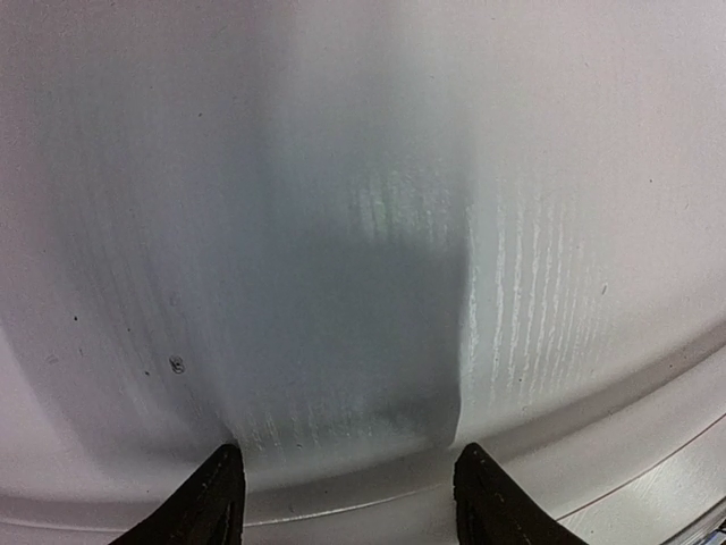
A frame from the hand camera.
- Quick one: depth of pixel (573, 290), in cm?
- Approximately 8.8 cm.
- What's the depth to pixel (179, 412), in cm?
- Estimated at 8.6 cm.
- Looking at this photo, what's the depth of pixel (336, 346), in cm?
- 8.4 cm from the camera.
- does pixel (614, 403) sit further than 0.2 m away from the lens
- No
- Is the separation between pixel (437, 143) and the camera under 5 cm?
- No
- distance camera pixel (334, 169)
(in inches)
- It's roughly 2.7 in from the lens.
